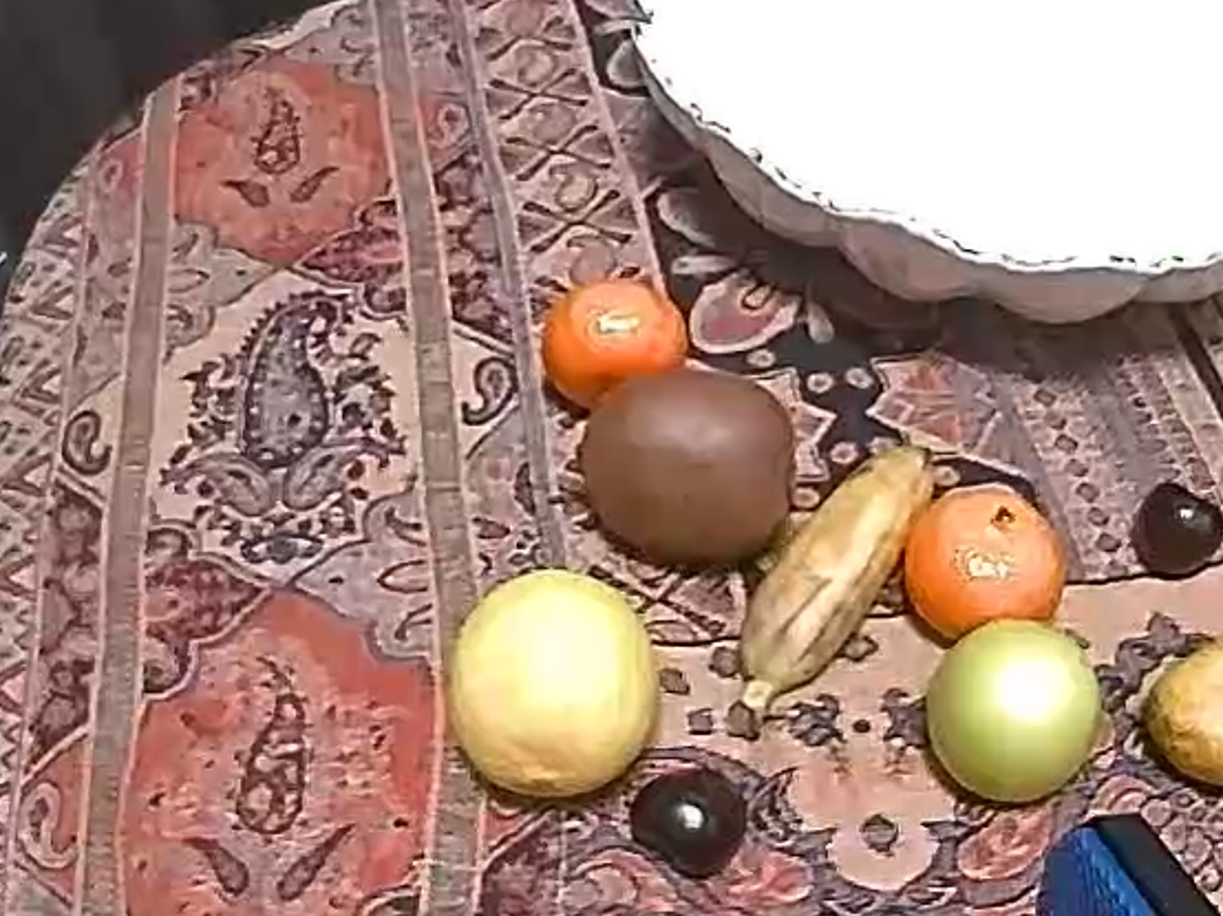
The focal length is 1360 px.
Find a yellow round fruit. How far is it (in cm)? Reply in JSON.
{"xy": [557, 680], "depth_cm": 33.4}
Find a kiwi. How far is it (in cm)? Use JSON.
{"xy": [692, 451], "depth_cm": 37.8}
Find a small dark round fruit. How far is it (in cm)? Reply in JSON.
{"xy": [1182, 530], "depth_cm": 37.7}
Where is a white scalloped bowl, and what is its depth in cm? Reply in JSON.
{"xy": [1023, 82], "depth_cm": 52.9}
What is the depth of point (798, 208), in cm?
42.7
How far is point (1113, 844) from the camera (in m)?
0.10
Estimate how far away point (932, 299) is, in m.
0.47
